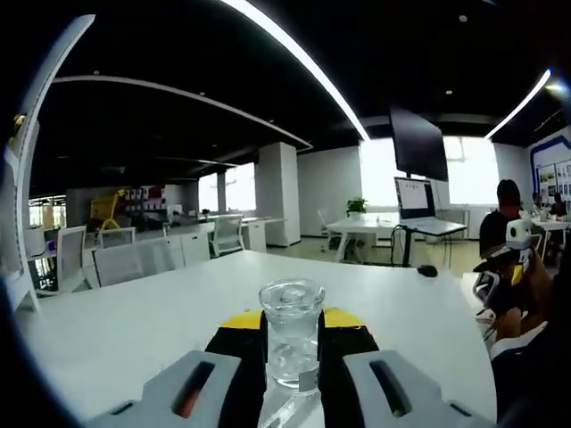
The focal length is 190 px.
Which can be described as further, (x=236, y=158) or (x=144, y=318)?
(x=236, y=158)

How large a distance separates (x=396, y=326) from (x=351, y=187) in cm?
483.3

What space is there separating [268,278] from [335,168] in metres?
4.784

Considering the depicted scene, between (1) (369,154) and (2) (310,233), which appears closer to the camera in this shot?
(1) (369,154)

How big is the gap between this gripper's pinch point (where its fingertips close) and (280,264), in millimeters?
842

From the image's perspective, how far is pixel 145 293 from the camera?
0.518 m

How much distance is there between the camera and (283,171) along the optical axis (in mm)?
4400

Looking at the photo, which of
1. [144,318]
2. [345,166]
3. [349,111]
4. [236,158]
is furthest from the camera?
[236,158]

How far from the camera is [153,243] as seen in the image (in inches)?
31.13

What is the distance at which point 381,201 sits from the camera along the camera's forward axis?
14.649 feet

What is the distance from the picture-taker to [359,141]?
460.6cm

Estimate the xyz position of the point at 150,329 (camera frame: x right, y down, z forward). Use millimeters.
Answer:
(-374, 298, 327)

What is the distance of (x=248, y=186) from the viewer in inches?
215.68

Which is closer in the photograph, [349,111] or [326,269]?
[326,269]

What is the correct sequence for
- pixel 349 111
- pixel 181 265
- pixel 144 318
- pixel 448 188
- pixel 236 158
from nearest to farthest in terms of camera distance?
pixel 144 318
pixel 181 265
pixel 349 111
pixel 448 188
pixel 236 158

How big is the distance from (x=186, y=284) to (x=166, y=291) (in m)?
0.097

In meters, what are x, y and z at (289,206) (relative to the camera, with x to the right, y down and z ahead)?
(-0.042, -0.264, 4.576)

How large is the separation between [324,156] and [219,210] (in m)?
3.693

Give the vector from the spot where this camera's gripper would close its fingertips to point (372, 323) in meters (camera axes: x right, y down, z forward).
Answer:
(0.208, 0.217, 0.267)

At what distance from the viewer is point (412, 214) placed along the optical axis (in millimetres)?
844

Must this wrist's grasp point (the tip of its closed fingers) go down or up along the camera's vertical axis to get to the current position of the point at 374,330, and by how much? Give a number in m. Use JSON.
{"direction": "down", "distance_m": 0.220}

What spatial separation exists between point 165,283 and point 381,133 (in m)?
5.138

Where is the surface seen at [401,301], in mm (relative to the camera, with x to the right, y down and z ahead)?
(338, 258, 463)

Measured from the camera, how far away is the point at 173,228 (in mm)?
2681

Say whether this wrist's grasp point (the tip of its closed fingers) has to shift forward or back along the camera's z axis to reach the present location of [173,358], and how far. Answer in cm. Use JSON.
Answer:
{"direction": "forward", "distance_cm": 13.0}

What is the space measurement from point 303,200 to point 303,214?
0.423m

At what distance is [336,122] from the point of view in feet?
12.575
